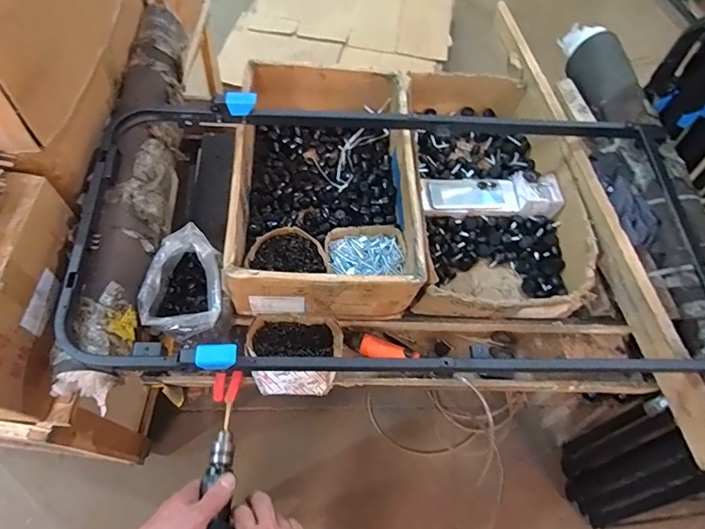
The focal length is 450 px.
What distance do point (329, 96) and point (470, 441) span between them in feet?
3.79

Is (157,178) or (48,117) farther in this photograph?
(157,178)

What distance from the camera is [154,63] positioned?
3.057ft

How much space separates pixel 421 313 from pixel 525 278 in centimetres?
24.5

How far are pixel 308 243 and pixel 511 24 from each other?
32.39 inches

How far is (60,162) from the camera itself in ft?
2.39

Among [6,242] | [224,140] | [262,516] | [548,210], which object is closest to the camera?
[262,516]

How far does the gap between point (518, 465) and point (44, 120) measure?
1534mm

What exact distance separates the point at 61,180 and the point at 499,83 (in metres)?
0.97

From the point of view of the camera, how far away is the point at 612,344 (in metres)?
1.02

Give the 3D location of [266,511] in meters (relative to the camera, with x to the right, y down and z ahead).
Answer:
(-0.108, 0.307, 0.552)

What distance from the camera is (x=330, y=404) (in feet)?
4.94

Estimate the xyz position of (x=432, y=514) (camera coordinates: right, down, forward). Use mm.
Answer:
(232, 733, 1338)

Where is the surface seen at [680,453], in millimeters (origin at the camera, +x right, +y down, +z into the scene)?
(738, 427, 1067)

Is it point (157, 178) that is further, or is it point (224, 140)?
point (224, 140)

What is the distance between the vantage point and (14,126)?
2.108 ft

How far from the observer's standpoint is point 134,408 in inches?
47.79

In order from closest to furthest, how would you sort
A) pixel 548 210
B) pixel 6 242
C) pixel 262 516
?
pixel 262 516 < pixel 6 242 < pixel 548 210

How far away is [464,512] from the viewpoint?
4.363 ft

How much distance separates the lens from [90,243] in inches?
27.20

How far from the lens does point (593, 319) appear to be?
0.99m

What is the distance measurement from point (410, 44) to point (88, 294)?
6.467ft
